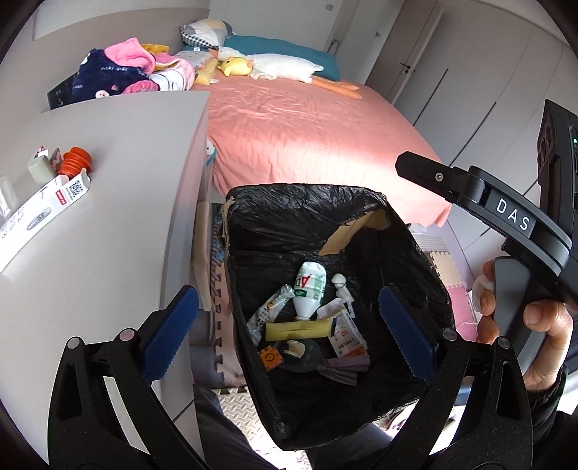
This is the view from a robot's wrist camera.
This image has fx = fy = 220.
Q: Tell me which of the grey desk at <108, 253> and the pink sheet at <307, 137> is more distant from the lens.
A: pink sheet
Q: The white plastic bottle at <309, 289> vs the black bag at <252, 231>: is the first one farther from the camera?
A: yes
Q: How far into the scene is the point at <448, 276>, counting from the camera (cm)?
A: 133.2
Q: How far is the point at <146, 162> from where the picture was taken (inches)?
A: 8.4
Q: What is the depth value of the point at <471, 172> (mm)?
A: 70
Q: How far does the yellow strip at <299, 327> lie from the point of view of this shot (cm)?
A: 41.0
